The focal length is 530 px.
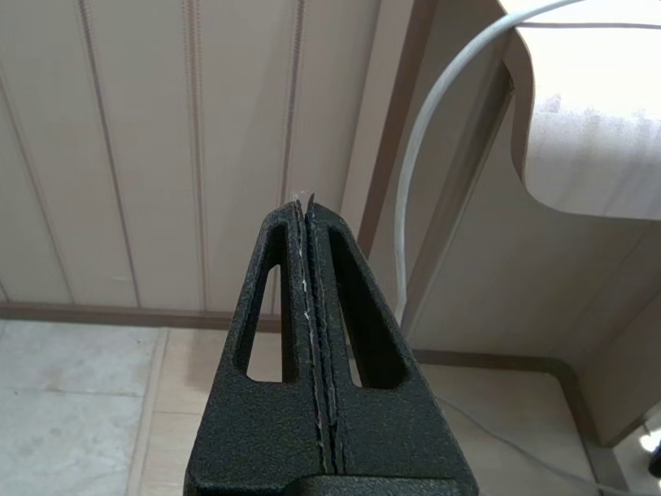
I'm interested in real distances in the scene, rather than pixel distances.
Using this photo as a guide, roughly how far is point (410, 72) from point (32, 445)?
73.2 centimetres

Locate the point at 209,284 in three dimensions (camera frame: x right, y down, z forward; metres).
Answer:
(-0.205, 0.062, 0.864)

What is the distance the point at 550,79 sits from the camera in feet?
0.81

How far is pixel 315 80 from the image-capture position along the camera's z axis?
0.62 metres

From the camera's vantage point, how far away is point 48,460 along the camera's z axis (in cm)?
72.3

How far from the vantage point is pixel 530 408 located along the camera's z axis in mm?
920

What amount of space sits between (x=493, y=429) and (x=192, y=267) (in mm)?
548

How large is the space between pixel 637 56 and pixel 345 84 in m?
0.40

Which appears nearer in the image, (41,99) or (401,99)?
(401,99)

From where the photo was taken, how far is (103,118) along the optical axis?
624mm

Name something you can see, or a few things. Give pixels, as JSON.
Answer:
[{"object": "cord", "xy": [421, 124]}]

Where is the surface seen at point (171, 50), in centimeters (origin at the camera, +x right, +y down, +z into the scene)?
(-18.1, -22.5, 57.3)

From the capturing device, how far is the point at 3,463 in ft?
2.33

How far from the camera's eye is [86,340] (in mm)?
861

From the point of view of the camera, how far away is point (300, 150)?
69.0 cm

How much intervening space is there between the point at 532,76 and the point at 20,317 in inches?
35.71

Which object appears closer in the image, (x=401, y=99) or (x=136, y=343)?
(x=401, y=99)

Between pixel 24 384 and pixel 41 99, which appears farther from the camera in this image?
pixel 24 384
